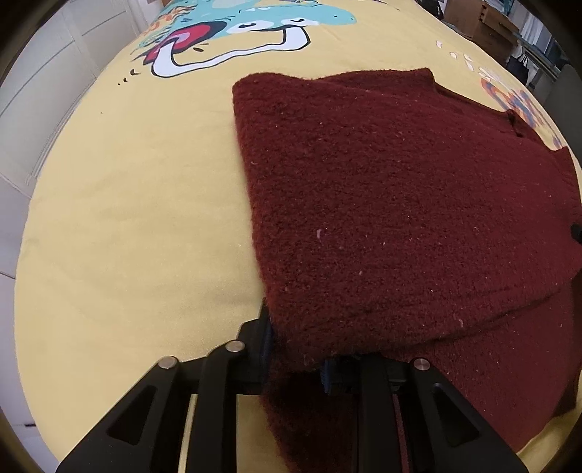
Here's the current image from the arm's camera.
<question>From this vantage point, how far off is the yellow bedspread at (127, 218) (metres)? Answer in JSON.</question>
<answer>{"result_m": 0.136}</answer>
<question>Depth of point (336, 387) from the viewer (metres)? Answer in JSON.</question>
<answer>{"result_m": 0.066}</answer>
